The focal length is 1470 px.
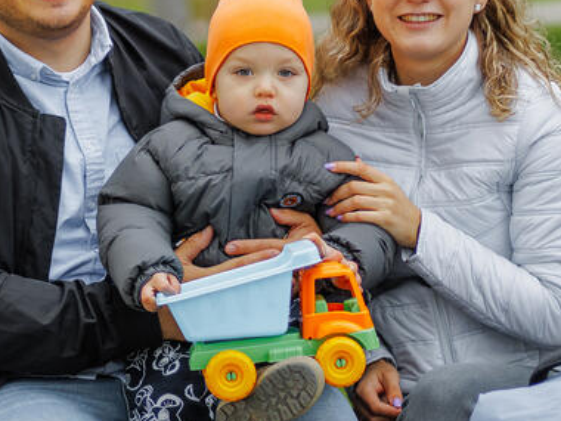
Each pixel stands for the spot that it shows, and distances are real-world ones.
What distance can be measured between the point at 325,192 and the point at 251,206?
0.16 metres

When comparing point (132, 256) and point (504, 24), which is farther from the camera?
point (504, 24)

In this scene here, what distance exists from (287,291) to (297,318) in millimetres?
176

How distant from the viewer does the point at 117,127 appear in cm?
335

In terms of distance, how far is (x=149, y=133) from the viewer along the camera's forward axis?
316 centimetres

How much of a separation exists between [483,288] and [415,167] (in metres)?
0.38

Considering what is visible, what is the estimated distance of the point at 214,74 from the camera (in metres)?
3.17

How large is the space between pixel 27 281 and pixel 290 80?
0.69 meters

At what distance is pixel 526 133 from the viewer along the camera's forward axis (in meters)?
3.32

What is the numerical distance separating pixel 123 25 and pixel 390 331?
0.95 m

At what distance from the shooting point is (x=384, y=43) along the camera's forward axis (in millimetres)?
3486

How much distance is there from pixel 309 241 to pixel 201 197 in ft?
0.96

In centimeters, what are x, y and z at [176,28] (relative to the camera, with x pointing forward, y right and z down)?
(363, -26, -45)

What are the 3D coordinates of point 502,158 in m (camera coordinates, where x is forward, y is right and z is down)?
(3.33, 0.50, -0.12)

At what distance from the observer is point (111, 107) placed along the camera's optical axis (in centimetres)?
338

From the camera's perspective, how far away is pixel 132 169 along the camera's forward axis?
10.1 ft

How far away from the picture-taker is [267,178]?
10.1ft

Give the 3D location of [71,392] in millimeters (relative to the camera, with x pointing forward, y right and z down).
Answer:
(3176, -445, 387)

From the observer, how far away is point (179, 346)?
3.13 meters
